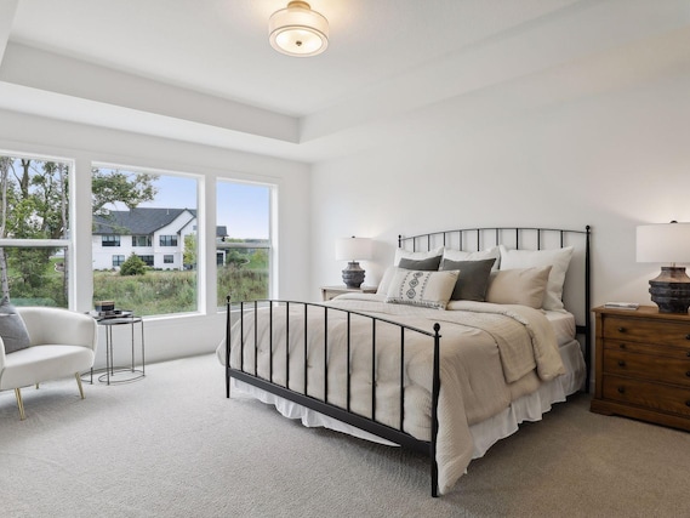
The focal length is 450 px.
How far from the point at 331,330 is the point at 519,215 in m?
2.20

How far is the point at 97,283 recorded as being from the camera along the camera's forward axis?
14.2 ft

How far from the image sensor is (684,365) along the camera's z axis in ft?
8.88

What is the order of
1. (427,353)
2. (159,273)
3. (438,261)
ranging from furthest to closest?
(159,273) → (438,261) → (427,353)

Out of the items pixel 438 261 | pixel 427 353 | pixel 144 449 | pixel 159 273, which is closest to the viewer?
pixel 427 353

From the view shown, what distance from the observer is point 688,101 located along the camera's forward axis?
3.08 metres

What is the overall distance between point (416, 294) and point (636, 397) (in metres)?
1.55

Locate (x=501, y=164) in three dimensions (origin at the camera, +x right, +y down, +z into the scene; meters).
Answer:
(1.40, -0.84, 4.05)

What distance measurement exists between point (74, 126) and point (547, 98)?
4.02 metres

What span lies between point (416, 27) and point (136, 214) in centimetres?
327

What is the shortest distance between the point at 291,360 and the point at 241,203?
2.99 metres

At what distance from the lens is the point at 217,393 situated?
351cm

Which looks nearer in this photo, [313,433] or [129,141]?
[313,433]

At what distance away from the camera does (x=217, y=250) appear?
5154 millimetres

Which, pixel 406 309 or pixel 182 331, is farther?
pixel 182 331

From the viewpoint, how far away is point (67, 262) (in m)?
4.13

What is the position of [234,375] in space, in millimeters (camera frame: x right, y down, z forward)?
(-813, 858, 3353)

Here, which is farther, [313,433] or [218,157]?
[218,157]

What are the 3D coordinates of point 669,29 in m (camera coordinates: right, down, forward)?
(1.78, -1.25, 2.47)

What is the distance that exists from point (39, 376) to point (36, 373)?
0.04 meters

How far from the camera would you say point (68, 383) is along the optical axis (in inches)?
148

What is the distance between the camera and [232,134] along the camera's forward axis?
4.40 meters

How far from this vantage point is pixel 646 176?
10.7ft
